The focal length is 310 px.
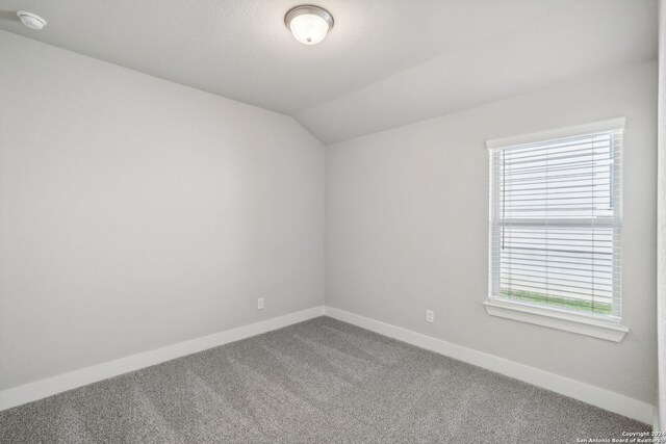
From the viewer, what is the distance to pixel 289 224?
3.75 m

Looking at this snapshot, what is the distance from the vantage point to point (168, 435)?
1832 mm

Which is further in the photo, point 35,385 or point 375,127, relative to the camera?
point 375,127

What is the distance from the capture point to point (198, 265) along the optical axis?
3.00 metres

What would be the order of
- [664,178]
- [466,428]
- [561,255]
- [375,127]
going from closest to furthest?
[664,178] → [466,428] → [561,255] → [375,127]

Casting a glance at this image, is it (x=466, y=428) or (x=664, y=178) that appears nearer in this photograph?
(x=664, y=178)

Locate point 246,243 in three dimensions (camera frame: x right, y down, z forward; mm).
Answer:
(-954, 240, 3352)

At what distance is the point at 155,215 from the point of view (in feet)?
8.94

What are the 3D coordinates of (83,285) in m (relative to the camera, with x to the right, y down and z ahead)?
(-1.93, 0.49, 2.37)

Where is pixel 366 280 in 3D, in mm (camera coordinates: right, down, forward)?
(403, 695, 3639)

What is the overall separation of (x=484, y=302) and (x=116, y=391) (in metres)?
3.02

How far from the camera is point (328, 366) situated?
269 cm

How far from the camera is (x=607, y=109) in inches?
82.0

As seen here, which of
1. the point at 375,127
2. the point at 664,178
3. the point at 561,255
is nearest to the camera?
the point at 664,178

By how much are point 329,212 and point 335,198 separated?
222 mm

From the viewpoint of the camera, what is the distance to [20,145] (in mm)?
2117

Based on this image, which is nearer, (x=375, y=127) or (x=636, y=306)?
(x=636, y=306)

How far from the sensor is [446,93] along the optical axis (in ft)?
8.67

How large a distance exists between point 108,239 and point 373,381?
2.42 meters

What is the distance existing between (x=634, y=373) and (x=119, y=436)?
10.7 ft

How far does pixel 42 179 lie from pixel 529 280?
12.4 feet

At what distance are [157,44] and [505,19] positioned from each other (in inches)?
92.5

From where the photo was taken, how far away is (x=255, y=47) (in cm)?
223
